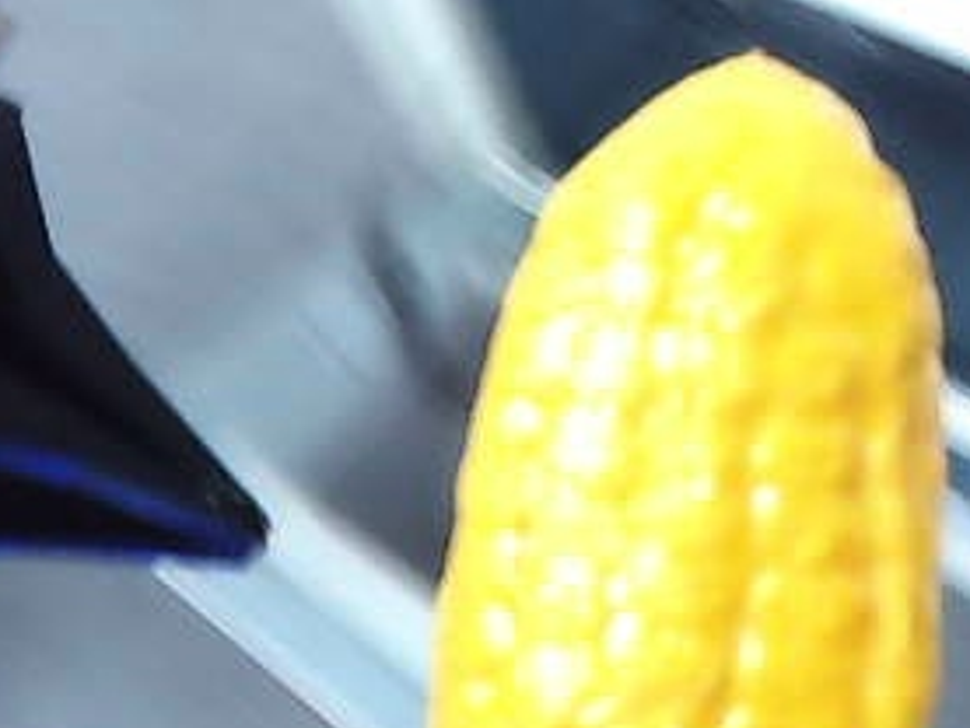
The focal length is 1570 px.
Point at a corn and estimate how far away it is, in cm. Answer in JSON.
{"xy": [684, 656], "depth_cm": 9.6}
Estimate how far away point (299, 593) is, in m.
0.50
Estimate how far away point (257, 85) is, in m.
0.63
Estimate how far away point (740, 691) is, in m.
0.10
